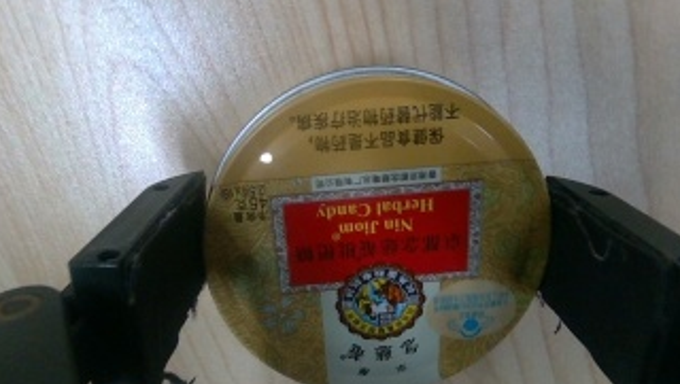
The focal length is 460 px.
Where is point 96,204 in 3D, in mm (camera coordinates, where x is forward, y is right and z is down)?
(108, -58, 3)

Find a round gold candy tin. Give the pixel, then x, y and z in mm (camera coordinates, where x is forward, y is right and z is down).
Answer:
(375, 141), at (75, 6, -8)

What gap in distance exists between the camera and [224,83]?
101 mm

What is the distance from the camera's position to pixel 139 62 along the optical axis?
0.320 feet

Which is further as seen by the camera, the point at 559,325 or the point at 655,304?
the point at 559,325

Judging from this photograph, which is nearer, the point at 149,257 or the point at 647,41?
the point at 149,257

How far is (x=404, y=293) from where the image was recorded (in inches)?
3.33

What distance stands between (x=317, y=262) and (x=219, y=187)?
21 mm

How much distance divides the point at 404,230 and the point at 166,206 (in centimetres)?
4.1

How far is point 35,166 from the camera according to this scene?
103mm

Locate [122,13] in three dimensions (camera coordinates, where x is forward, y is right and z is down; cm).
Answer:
(9.4, -4.6, -3.7)

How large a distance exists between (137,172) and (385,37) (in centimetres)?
6.5

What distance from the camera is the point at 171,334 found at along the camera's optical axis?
7.6 cm

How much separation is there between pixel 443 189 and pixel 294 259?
2.8 cm

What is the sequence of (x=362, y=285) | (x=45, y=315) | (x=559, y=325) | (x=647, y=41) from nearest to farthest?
(x=45, y=315) → (x=362, y=285) → (x=647, y=41) → (x=559, y=325)

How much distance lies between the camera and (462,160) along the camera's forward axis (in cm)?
7.8

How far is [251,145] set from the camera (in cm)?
7.4

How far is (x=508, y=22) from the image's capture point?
0.102 metres
